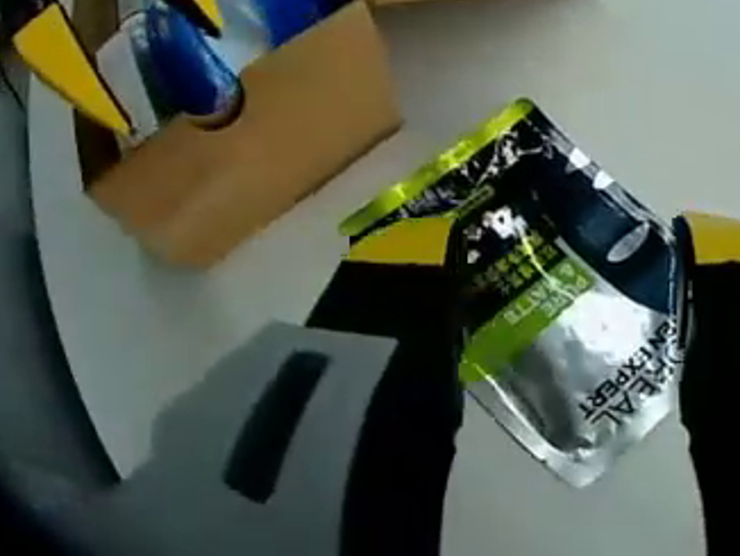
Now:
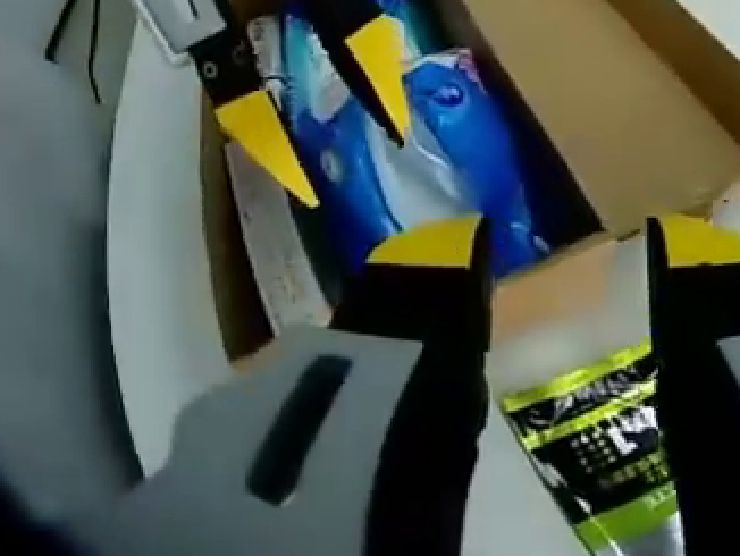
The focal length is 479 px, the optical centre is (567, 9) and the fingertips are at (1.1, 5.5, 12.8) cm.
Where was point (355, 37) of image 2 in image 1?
out of view
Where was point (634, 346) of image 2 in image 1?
[459, 144]
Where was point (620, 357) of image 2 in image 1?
[446, 158]
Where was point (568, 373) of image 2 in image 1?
[401, 187]
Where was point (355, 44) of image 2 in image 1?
out of view
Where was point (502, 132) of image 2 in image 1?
out of view
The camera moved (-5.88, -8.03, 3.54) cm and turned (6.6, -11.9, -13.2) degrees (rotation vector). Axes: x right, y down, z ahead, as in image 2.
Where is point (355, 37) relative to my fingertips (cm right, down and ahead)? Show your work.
Same point in image 1: out of view, so can't triangulate
Depth ≈ 16.1 cm
Right of the camera ≈ -7.7 cm
Down from the camera ≈ 1.0 cm
From the fingertips = (right, down, depth) - fingertips = (-7.7, 1.0, 16.1) - (1.1, 5.5, 12.8) = (-8.8, -4.5, 3.3) cm
Is that point where the fingertips would close? no
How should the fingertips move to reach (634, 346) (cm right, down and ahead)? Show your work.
Same point in image 1: (459, 144)
Lens distortion: too large to triangulate
Depth ≈ 19.1 cm
Right of the camera ≈ 3.3 cm
Down from the camera ≈ 16.5 cm
From the fingertips = (right, down, depth) - fingertips = (3.3, 16.5, 19.1) - (1.1, 5.5, 12.8) = (2.2, 11.0, 6.3) cm
Is that point where the fingertips would close? no
